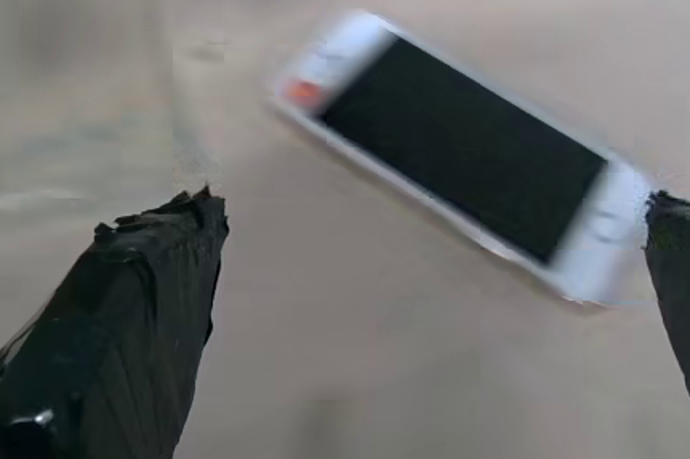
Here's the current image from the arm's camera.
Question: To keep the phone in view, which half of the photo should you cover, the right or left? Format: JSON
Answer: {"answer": "left"}

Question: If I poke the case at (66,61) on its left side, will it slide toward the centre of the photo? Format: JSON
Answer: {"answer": "yes"}

